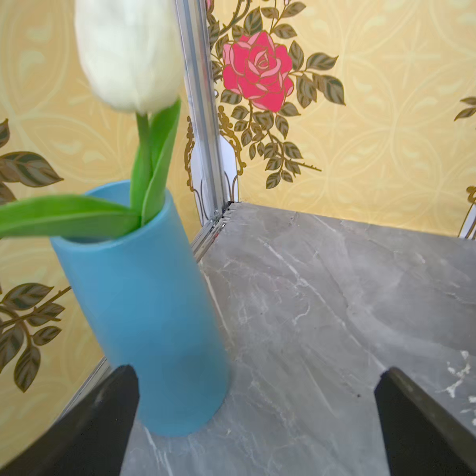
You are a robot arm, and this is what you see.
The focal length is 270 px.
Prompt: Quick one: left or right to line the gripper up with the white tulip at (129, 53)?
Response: Left.

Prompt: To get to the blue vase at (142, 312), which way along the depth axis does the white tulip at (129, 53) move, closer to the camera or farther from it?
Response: Farther.

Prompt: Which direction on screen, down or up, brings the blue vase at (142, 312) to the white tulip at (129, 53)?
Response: Up.

